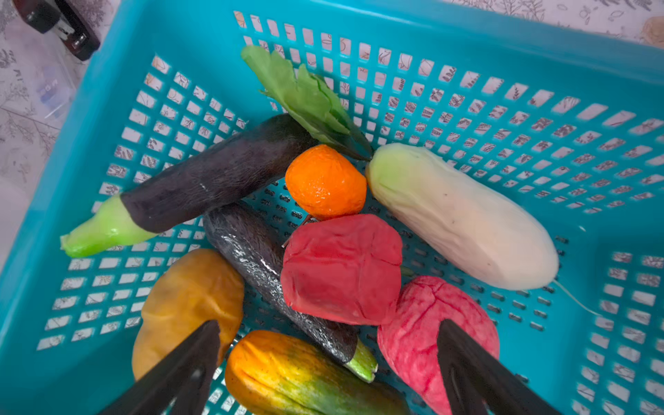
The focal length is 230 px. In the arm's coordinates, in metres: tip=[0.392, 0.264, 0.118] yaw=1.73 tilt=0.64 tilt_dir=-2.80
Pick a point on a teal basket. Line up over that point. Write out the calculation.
Teal basket: pixel (467, 38)
Where the gripper would land: (334, 310)
Gap right in the picture ≈ 0.063 m
Gap up in the picture ≈ 0.115 m
Picture right, in the arm's axes = (cos(yaw), sin(yaw)) = (cos(1.73), sin(1.73)) = (-0.159, 0.987)
Picture up, in the arm's axes = (-sin(yaw), cos(yaw)) = (-0.987, -0.159)
Move = gap right × picture right + gap up × picture up = 0.063 × (-0.159, 0.987) + 0.115 × (-0.987, -0.159) = (-0.124, 0.044) m
Goal = tip + move = (0.392, 0.264) + (-0.124, 0.044) = (0.268, 0.308) m
Length of the move = √((-0.124)² + 0.044²) = 0.132 m
Lined up already (within 0.02 m)? 0.132 ≥ 0.02, so no
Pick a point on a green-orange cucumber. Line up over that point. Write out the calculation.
Green-orange cucumber: pixel (294, 377)
Where the gripper would land: (334, 310)
Gap right in the picture ≈ -0.028 m
Gap up in the picture ≈ -0.044 m
Picture right, in the arm's axes = (cos(yaw), sin(yaw)) = (cos(1.73), sin(1.73)) = (-0.159, 0.987)
Picture up, in the arm's axes = (-sin(yaw), cos(yaw)) = (-0.987, -0.159)
Move = gap right × picture right + gap up × picture up = -0.028 × (-0.159, 0.987) + (-0.044) × (-0.987, -0.159) = (0.048, -0.021) m
Goal = tip + move = (0.392, 0.264) + (0.048, -0.021) = (0.440, 0.243) m
Length of the move = √(0.048² + (-0.021)²) = 0.052 m
Lined up already (within 0.02 m)? 0.052 ≥ 0.02, so no
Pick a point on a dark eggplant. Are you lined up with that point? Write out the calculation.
Dark eggplant: pixel (215, 180)
Where the gripper would land: (334, 310)
Gap right in the picture ≈ -0.076 m
Gap up in the picture ≈ 0.072 m
Picture right, in the arm's axes = (cos(yaw), sin(yaw)) = (cos(1.73), sin(1.73)) = (-0.159, 0.987)
Picture up, in the arm's axes = (-sin(yaw), cos(yaw)) = (-0.987, -0.159)
Move = gap right × picture right + gap up × picture up = -0.076 × (-0.159, 0.987) + 0.072 × (-0.987, -0.159) = (-0.059, -0.086) m
Goal = tip + move = (0.392, 0.264) + (-0.059, -0.086) = (0.333, 0.178) m
Length of the move = √((-0.059)² + (-0.086)²) = 0.104 m
Lined up (within 0.02 m)? 0.104 ≥ 0.02, so no
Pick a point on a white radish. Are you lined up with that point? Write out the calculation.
White radish: pixel (460, 218)
Where the gripper would land: (334, 310)
Gap right in the picture ≈ 0.077 m
Gap up in the picture ≈ 0.047 m
Picture right, in the arm's axes = (cos(yaw), sin(yaw)) = (cos(1.73), sin(1.73)) = (-0.159, 0.987)
Picture up, in the arm's axes = (-sin(yaw), cos(yaw)) = (-0.987, -0.159)
Move = gap right × picture right + gap up × picture up = 0.077 × (-0.159, 0.987) + 0.047 × (-0.987, -0.159) = (-0.059, 0.069) m
Goal = tip + move = (0.392, 0.264) + (-0.059, 0.069) = (0.333, 0.333) m
Length of the move = √((-0.059)² + 0.069²) = 0.091 m
Lined up (within 0.02 m)? 0.091 ≥ 0.02, so no
